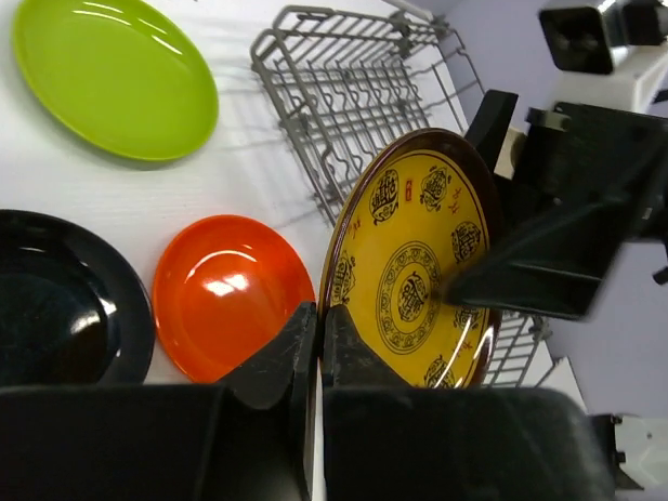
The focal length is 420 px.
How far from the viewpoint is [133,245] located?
0.313 m

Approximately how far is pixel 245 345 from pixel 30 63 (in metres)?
0.308

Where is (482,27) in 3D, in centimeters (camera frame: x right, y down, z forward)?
(29.5, -44.3, 83.8)

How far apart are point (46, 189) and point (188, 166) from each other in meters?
0.111

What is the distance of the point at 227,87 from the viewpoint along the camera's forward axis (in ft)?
1.383

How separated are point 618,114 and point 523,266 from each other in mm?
86

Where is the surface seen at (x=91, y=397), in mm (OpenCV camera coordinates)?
(-23, 14, 40)

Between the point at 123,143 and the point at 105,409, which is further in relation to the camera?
the point at 123,143

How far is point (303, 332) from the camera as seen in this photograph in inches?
4.48

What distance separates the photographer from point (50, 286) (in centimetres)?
26.4

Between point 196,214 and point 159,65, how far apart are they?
135 millimetres

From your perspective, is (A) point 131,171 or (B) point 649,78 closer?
(B) point 649,78

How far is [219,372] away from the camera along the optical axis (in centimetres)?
8.3

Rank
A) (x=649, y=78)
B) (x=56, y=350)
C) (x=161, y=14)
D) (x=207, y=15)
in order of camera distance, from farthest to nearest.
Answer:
(x=207, y=15), (x=161, y=14), (x=56, y=350), (x=649, y=78)

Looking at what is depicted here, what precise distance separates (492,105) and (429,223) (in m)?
0.110

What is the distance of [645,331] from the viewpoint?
0.728 m

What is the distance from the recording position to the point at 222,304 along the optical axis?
0.344 m

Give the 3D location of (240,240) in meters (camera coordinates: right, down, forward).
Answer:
(-0.081, -0.008, 0.369)

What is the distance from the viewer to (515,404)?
37 mm

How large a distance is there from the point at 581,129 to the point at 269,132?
0.997 ft

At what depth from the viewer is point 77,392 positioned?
4.1 cm

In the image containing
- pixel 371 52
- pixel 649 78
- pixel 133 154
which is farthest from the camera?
pixel 371 52

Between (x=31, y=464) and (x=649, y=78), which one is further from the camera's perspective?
(x=649, y=78)
